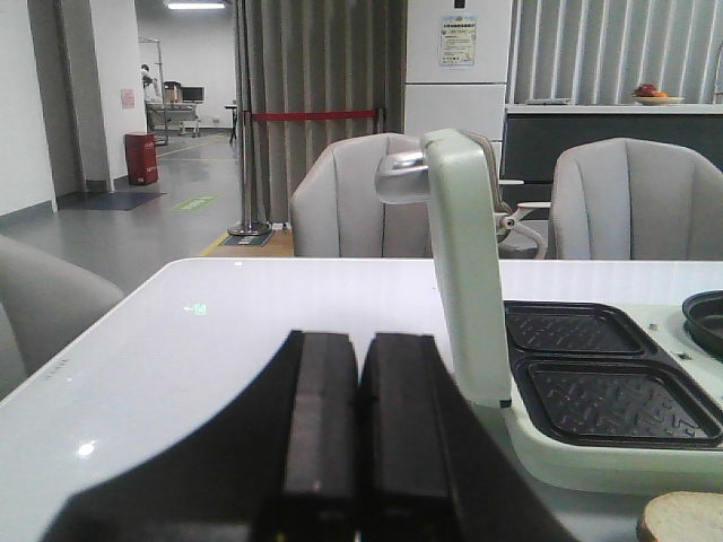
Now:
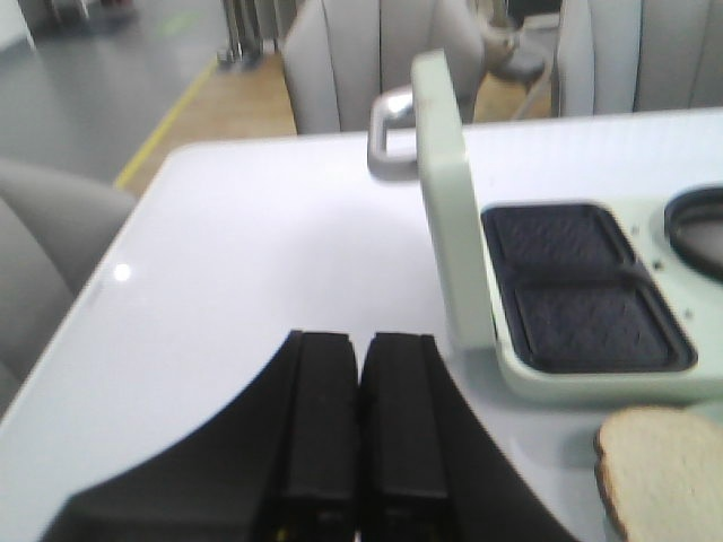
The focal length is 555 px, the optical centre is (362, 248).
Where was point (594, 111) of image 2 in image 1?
hidden
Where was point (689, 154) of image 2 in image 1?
[696, 291]
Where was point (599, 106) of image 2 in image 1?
hidden
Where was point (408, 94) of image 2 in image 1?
[417, 158]
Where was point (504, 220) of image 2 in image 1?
[512, 316]
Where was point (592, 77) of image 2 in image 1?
[587, 240]
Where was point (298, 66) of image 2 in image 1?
[306, 214]
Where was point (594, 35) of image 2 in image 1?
[587, 202]
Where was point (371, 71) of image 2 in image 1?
[374, 225]
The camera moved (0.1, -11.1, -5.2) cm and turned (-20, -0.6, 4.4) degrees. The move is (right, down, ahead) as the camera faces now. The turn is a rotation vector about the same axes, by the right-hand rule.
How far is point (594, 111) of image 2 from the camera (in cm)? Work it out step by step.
Match in image 1: hidden, so can't triangulate
Estimated depth ≈ 125.0 cm
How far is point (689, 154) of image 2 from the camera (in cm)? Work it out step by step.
Match in image 1: (696, 291)
Lens distortion: small
With the camera's turn undone = (696, 291) rotated by (20, 0.6, -4.4) degrees = (714, 65)
Disparity in y = 65 - 154 = -89 px
Pixels from centre = 65 - 248 = -183 px
Depth = (focal length * move down - pixels from centre * move ahead) / disparity = (555 * (-11.1) - (-183) * (-5.2)) / (-89) = (-6160.5 - 951.6) / (-89) = -7112.1 / (-89) = 79.9 cm
